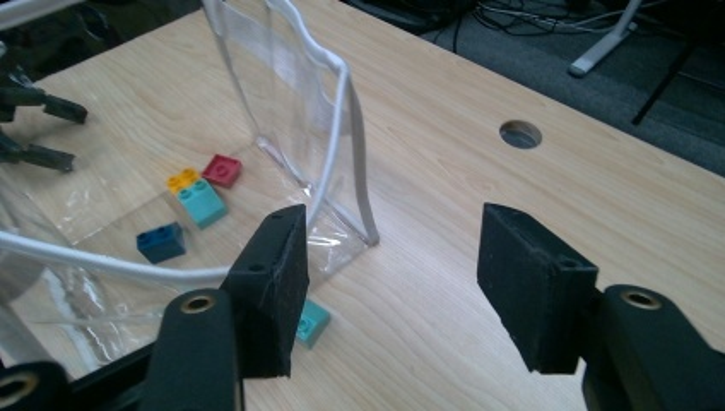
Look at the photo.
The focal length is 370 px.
Given pixel (655, 76) and pixel (330, 314), return the one farther from the camera.
pixel (655, 76)
Along the viewing direction, how far away is pixel (479, 309)? Measure in meters. Leave out the unit.
0.319
Give me the direct distance from pixel (606, 178) to pixel (647, 257). Measure in meters. Leave out the unit.
0.095
distance camera pixel (279, 196)
Measure in meters. Leave out the unit.
0.393
is the camera less than 0.2 m away from pixel (606, 178)
no
In terms of depth, which comes first from the camera: pixel (597, 28) or pixel (647, 257)?
pixel (647, 257)
Give an estimate of the distance between pixel (479, 309) and pixel (655, 76). Measure in meters. Leave out the unit.
1.803
